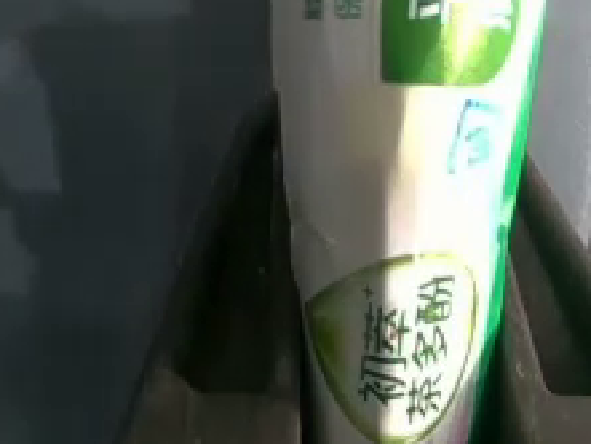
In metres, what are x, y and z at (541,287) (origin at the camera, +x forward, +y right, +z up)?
(0.089, 0.025, -0.006)

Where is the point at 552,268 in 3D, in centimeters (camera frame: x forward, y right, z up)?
(8.9, 2.6, -0.5)

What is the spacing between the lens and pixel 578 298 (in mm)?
86

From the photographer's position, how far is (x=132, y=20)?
0.150m

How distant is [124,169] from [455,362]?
0.304 ft

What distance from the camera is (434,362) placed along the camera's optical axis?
0.248 ft

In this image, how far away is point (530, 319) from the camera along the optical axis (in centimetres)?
8.6

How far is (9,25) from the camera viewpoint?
0.153m

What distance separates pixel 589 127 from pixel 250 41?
0.059m

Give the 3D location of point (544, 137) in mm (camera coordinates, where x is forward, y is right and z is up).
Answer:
(146, 42, 14)

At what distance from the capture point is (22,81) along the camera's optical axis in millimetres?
155

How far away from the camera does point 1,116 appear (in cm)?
15.7

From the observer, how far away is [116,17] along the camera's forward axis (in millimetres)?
151

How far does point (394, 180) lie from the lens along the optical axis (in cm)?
7.4
